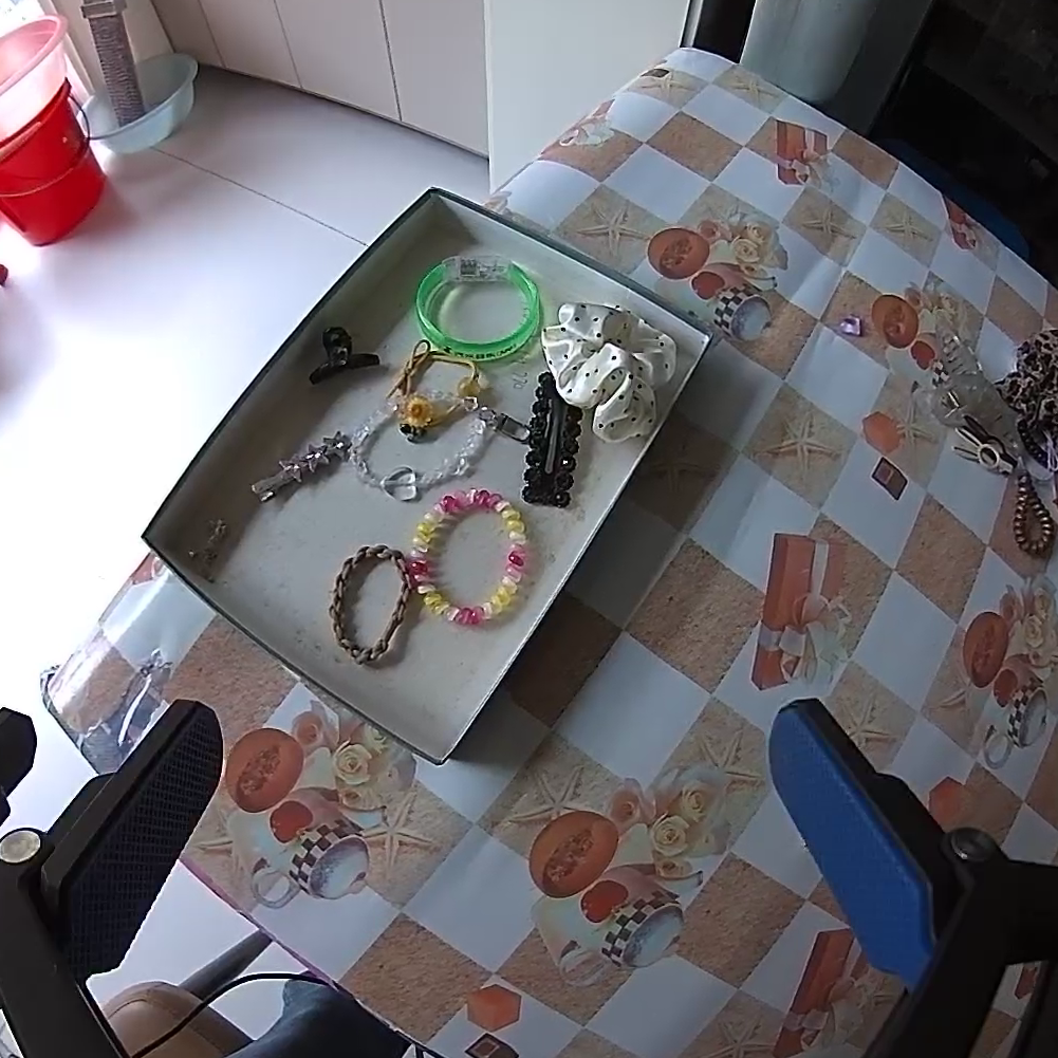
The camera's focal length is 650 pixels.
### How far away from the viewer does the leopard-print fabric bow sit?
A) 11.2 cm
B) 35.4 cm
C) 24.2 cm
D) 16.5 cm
B)

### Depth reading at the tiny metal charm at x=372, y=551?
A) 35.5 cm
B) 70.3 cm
A)

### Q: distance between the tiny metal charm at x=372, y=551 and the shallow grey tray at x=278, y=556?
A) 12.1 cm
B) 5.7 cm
B)

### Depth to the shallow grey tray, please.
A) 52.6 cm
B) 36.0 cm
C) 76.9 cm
B)

